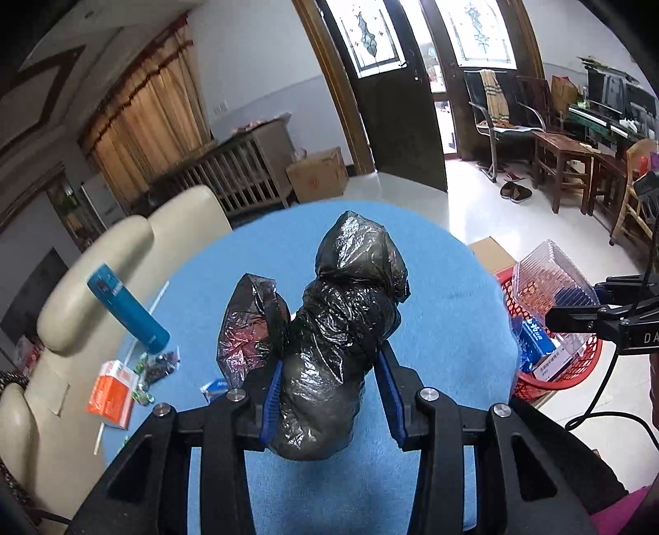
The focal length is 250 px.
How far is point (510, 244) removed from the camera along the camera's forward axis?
45.60 inches

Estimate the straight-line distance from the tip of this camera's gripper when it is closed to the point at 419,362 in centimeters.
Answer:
20.5

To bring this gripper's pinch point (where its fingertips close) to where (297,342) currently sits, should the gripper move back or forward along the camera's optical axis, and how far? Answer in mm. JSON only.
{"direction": "back", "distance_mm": 27}

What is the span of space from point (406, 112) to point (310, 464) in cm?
211.5

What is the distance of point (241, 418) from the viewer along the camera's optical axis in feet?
0.22

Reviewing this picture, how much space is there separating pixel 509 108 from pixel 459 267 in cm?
235.6

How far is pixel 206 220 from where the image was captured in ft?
3.16

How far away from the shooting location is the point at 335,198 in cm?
226.9

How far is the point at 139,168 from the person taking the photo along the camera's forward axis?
106.95 inches

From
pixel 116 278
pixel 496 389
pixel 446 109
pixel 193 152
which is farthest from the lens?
pixel 193 152

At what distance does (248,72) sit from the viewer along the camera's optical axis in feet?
6.01

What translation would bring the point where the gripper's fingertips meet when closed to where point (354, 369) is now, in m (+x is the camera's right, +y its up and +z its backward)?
(0.010, -0.002, 0.029)

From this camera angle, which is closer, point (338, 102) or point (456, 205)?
point (456, 205)

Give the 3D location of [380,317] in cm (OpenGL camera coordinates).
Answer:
(2.2, -1.5, -10.7)

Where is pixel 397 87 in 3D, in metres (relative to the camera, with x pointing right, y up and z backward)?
(0.516, 1.479, -1.446)

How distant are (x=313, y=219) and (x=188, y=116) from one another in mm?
2887

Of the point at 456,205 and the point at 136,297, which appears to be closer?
the point at 136,297

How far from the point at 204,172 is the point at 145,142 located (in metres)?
1.70

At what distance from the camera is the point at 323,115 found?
6.990 ft

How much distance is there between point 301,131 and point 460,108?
5.373 feet

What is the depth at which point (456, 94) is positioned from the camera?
1.67m

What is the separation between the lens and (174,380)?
395 millimetres

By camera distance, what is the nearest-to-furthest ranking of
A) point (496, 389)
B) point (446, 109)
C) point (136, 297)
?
point (496, 389), point (136, 297), point (446, 109)

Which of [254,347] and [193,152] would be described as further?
[193,152]

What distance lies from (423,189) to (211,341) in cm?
199.7

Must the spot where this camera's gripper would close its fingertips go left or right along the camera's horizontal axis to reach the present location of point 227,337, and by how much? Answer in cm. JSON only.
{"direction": "left", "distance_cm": 4.9}

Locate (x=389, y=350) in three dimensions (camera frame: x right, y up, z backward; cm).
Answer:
(2.6, -3.0, -10.6)
